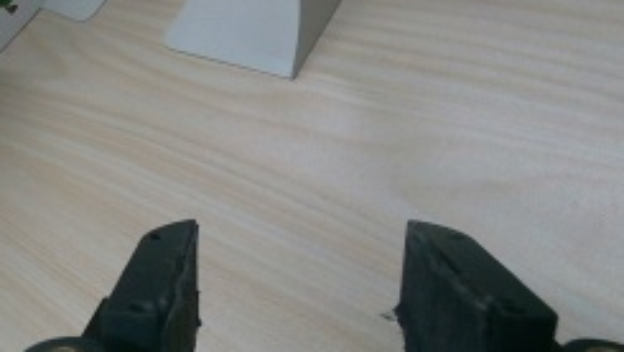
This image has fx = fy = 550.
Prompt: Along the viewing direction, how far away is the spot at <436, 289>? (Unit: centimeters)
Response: 9.0

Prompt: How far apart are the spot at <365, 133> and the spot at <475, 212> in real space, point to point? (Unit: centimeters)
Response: 5.3

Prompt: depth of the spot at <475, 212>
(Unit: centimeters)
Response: 19.5

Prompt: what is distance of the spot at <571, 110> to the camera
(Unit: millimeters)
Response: 202

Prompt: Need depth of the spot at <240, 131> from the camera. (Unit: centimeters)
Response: 24.2

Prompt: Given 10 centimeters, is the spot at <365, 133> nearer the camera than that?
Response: nope

